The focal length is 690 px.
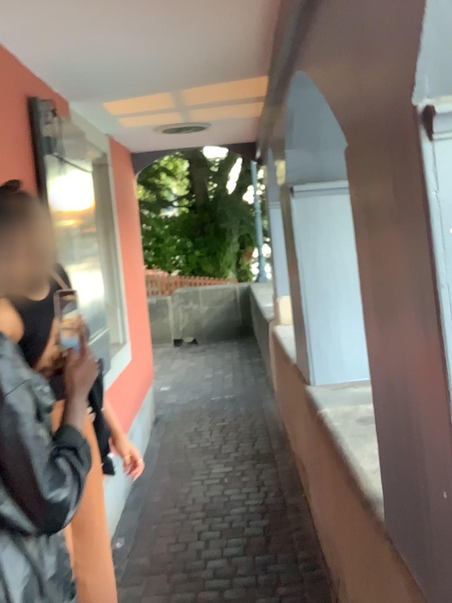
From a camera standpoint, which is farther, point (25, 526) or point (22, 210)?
point (22, 210)

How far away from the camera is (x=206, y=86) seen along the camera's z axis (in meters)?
3.34

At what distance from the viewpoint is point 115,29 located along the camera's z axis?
226 cm

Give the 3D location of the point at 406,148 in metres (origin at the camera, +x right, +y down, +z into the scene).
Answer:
(0.30, -0.25, 1.13)

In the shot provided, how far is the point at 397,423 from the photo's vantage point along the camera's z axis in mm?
1467

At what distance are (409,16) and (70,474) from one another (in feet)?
3.07

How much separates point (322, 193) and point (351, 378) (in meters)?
0.84

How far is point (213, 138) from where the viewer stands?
4.64 metres

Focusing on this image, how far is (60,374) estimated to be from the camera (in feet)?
4.90

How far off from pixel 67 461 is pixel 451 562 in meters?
0.66

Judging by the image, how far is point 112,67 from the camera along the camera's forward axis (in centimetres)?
277

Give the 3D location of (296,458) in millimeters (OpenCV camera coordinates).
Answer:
(366, 808, 3651)

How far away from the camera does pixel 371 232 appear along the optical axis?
136 centimetres

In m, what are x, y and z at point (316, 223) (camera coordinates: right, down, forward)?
(0.42, -0.37, 3.23)

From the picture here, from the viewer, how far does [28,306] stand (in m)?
1.85

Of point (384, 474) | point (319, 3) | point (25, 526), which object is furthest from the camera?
point (384, 474)

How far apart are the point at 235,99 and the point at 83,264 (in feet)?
4.76

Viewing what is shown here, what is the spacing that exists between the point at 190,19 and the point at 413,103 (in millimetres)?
1395

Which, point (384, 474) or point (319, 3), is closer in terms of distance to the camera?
point (319, 3)

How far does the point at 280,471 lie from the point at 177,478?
62 cm

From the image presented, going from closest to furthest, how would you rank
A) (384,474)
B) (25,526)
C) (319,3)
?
(25,526)
(319,3)
(384,474)

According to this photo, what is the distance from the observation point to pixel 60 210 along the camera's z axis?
4.13 metres

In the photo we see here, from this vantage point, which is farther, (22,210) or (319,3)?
(22,210)
